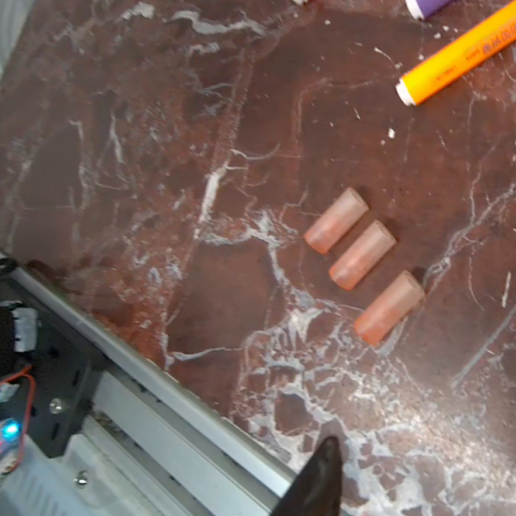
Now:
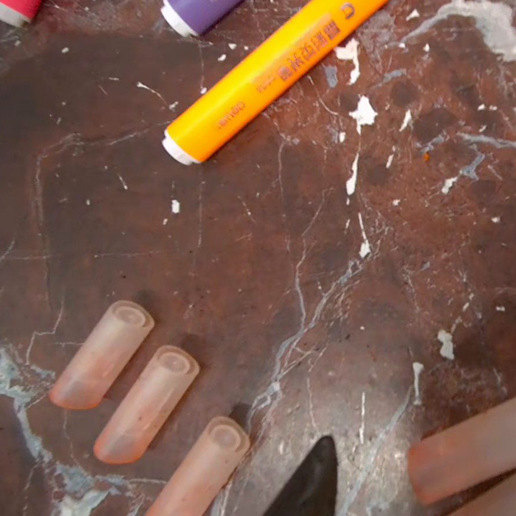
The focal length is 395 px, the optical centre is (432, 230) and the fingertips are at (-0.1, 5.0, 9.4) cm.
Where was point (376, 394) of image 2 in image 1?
out of view
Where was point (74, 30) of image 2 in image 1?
[335, 9]
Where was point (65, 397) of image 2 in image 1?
[314, 240]
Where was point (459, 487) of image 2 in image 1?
out of view
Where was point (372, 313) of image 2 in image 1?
out of view
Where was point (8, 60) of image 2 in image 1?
[288, 26]
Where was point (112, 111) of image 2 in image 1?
[355, 65]
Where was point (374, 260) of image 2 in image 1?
out of view
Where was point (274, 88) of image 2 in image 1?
[476, 59]
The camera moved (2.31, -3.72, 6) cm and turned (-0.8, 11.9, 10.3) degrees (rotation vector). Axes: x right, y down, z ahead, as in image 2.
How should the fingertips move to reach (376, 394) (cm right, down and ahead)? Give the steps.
In image 1: out of view, so can't triangulate
Estimated depth ≈ 13.0 cm
Right of the camera ≈ -1.8 cm
Down from the camera ≈ 5.0 cm
From the fingertips = (right, down, depth) - fingertips = (-1.8, 5.0, 13.0) - (-0.1, 5.0, 9.4) = (-1.7, 0.0, 3.6) cm
Between the fingers? no
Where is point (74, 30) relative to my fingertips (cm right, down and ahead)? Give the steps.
In image 1: (335, 9)
Lens distortion: small
With the camera's turn undone = (335, 9) rotated by (0.8, -11.9, -10.3) degrees = (197, 12)
Parallax in x = 197 - 74 = 123 px
Pixels from centre = 197 - 432 = -235 px
Depth = (focal length × move right - pixels from centre × move ahead) / parallax = (395 × 2.31 - (-235) × 6) / 123 = (912.45 - (-1410)) / 123 = 2322.45 / 123 = 18.9 cm
Right of the camera ≈ -17.1 cm
Down from the camera ≈ -9.0 cm
From the fingertips = (right, down, depth) - fingertips = (-17.1, -9.0, 18.9) - (-0.1, 5.0, 9.4) = (-17.0, -14.0, 9.5) cm
Between the fingers? no
